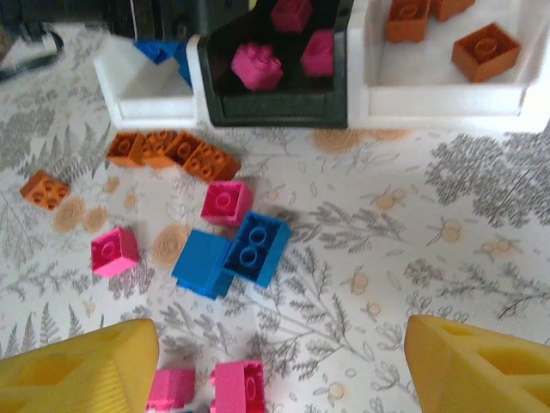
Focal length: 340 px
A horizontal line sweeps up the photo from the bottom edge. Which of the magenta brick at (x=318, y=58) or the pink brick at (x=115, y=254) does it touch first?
The pink brick.
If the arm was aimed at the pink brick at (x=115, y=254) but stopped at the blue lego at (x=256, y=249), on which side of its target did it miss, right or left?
Right.
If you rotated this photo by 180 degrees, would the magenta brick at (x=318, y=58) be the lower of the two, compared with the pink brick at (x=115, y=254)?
Yes.
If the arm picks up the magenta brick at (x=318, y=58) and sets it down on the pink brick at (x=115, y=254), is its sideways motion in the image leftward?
Yes.
